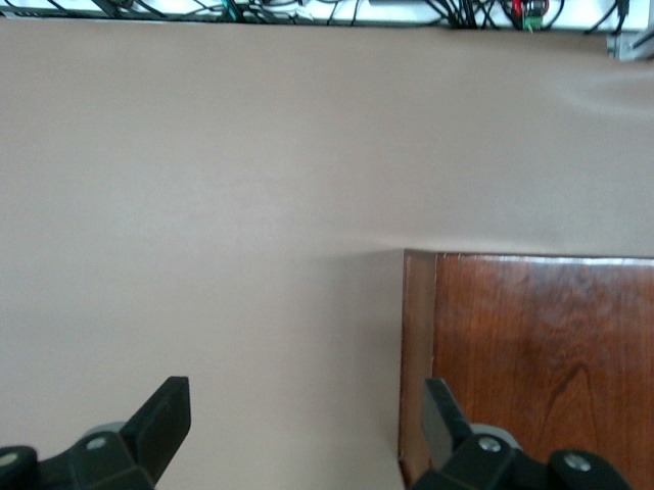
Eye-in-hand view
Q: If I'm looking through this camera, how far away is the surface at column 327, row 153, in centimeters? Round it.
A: Around 63 cm.
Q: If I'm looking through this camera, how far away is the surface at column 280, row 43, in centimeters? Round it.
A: Around 63 cm.
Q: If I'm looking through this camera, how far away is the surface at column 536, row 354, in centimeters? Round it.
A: Around 42 cm.
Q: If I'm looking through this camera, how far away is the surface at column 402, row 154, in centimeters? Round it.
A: Around 63 cm.
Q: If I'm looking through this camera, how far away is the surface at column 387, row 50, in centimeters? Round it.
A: Around 63 cm.
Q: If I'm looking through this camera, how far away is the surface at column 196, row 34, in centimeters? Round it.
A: Around 64 cm.
